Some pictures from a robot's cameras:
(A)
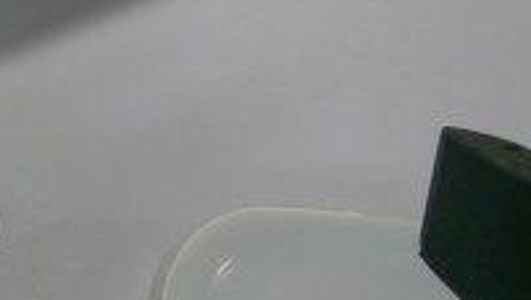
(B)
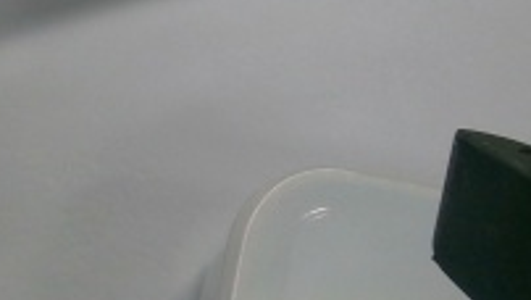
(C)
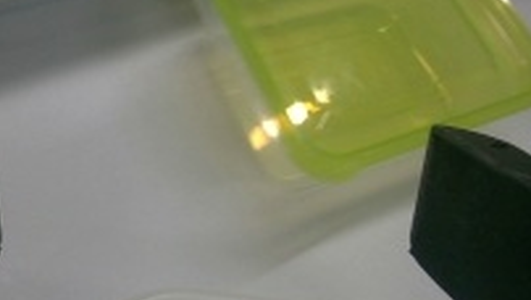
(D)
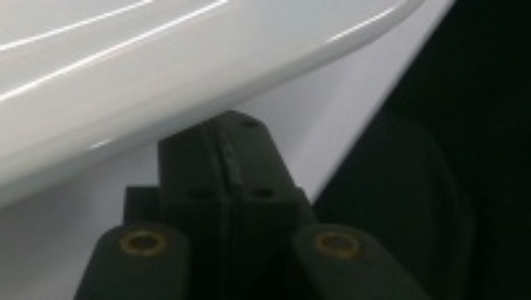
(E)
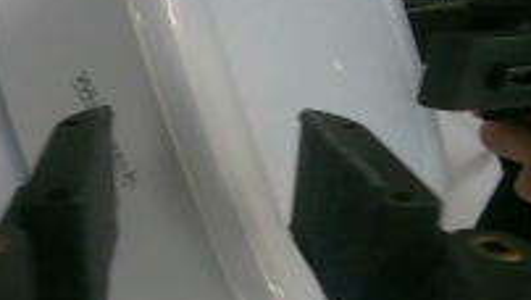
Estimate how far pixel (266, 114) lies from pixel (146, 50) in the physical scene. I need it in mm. 28 millimeters
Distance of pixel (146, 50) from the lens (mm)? 98 millimeters
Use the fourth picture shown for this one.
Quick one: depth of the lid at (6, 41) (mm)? 108 millimeters
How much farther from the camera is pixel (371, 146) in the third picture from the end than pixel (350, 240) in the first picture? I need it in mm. 73 millimeters
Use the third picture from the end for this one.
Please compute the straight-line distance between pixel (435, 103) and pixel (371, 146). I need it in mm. 108 millimeters
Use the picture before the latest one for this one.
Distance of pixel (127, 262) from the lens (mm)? 72 millimeters
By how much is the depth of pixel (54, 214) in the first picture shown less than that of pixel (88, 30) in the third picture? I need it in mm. 60 millimeters
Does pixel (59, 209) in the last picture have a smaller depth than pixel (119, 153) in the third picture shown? yes
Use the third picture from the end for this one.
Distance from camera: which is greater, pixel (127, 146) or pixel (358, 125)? pixel (358, 125)
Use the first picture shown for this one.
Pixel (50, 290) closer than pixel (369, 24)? yes
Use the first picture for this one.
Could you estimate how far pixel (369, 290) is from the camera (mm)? 152 millimeters
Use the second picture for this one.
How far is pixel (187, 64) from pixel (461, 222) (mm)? 159 millimeters
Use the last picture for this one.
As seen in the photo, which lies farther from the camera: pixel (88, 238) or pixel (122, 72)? pixel (122, 72)
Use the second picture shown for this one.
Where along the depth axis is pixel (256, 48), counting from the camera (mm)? 253 millimeters
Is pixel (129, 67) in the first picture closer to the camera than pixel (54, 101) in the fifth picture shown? no
